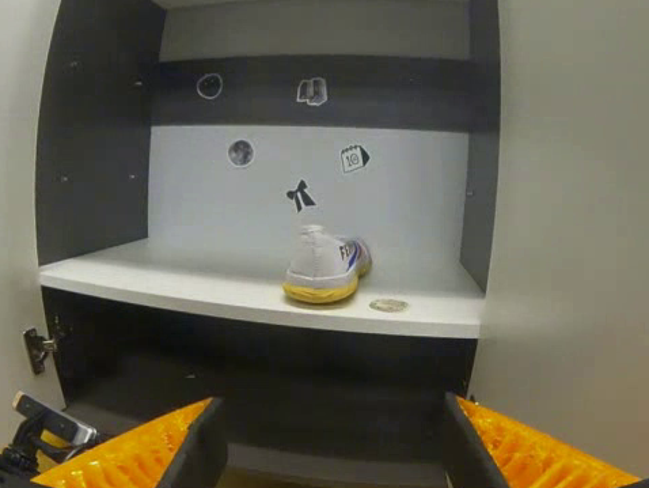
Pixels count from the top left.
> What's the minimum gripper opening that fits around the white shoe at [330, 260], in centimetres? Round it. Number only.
7
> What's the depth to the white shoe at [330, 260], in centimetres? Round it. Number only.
40
